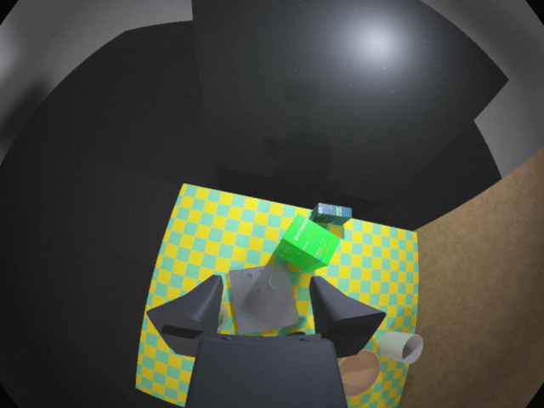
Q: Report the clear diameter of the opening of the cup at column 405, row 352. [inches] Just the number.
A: 3
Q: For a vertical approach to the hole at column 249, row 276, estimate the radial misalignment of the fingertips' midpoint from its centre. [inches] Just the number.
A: 1
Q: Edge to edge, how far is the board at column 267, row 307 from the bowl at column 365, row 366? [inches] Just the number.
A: 6
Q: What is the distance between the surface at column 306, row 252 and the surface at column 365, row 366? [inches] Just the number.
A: 16
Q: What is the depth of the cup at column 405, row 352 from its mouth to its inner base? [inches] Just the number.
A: 4
